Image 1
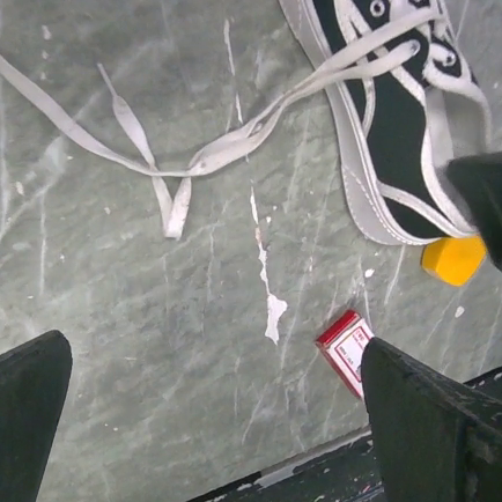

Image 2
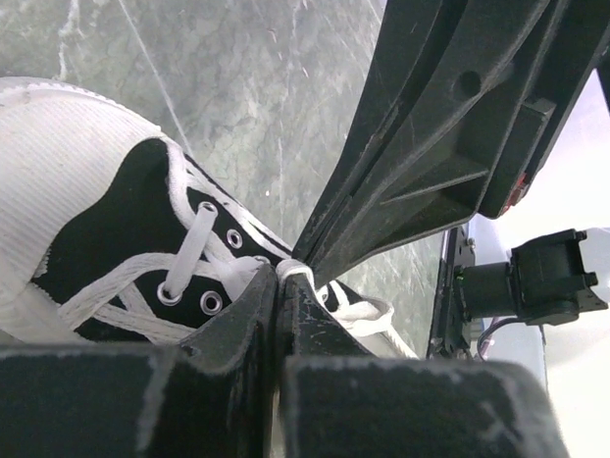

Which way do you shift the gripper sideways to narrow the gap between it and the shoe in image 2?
Left.
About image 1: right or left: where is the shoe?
Right.
